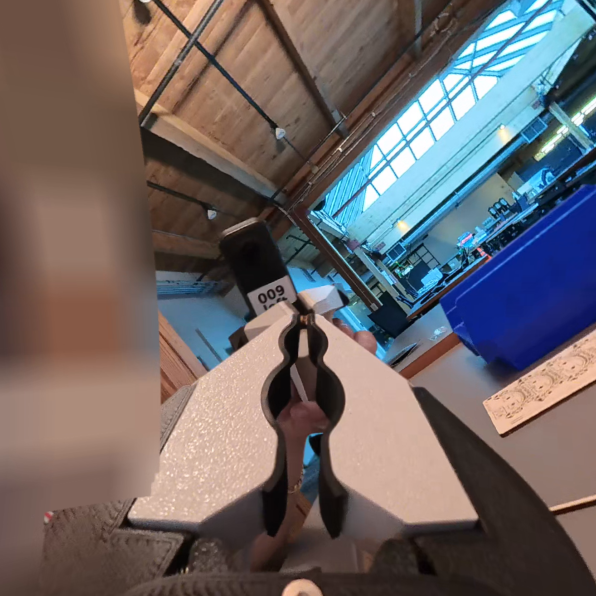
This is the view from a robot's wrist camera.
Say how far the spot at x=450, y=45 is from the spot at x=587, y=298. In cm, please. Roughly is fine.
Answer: 560
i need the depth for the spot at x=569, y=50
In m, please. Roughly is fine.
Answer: 5.40
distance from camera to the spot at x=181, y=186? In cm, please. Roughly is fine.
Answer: 429
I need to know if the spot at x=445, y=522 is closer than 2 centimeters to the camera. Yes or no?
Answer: no
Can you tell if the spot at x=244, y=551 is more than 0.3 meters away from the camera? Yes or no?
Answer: yes
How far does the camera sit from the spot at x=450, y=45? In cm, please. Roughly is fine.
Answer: 486
